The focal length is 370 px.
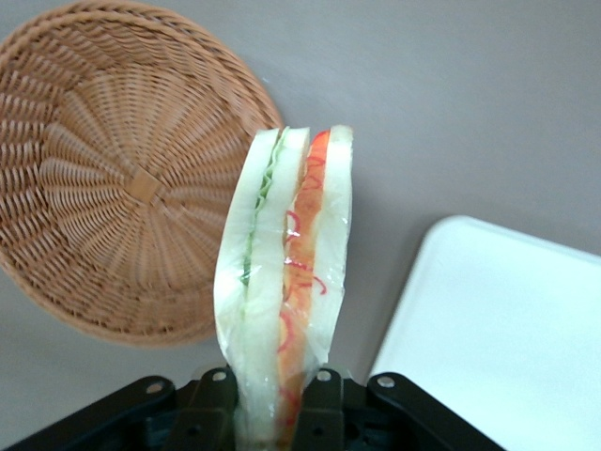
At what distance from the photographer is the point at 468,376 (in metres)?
0.39

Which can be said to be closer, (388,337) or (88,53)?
(88,53)

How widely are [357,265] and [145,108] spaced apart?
0.816 feet

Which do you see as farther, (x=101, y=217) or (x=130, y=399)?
(x=101, y=217)

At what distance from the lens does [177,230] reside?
1.165ft

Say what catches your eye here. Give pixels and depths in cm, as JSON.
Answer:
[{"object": "tray", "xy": [507, 329], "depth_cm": 37.1}, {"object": "empty basket", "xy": [122, 188], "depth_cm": 34.9}, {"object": "sandwich", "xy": [286, 282], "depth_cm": 12.9}]

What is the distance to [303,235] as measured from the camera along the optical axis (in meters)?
0.14

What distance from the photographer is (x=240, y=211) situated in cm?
15.1

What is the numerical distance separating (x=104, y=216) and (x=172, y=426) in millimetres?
322

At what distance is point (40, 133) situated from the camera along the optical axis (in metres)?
0.34

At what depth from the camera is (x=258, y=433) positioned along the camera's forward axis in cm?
10.6

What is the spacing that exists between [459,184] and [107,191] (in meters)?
0.34

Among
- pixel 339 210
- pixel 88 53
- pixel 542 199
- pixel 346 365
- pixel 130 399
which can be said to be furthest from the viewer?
pixel 346 365

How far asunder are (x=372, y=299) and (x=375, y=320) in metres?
0.03

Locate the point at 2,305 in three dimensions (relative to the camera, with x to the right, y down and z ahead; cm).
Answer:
(-33.5, 8.4, 40.3)

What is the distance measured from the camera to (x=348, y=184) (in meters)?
0.16

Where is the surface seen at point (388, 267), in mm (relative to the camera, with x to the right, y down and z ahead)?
(85, 37, 365)

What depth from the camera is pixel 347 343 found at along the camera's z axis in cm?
38.8
